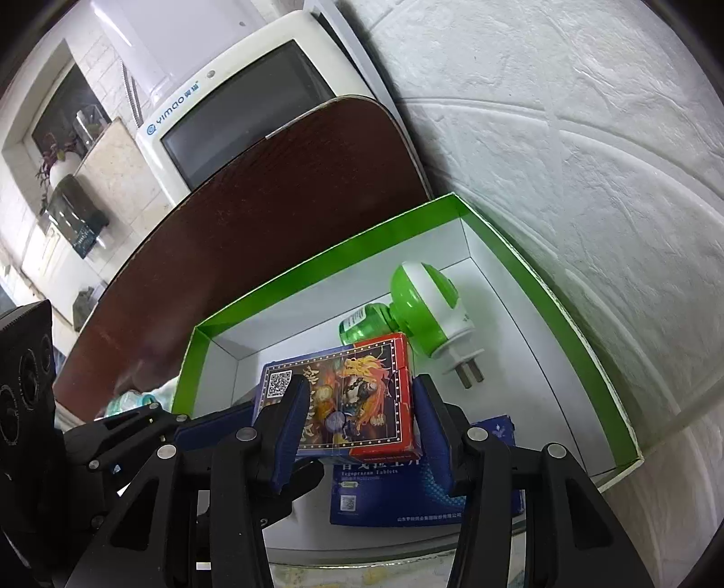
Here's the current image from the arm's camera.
(1) Please determine whether the green plug-in vaporizer seen at (425, 307) is closer to the camera than the blue tablet carton seen at (407, 494).
Solution: no
(2) Distance of the card box seen at (358, 397) from the lens (meters)?
Solution: 0.114
(3) Point (442, 102) — depth (meters)?
Solution: 0.139
(4) Is point (353, 331) at a shallower depth than point (564, 253)?
Solution: no
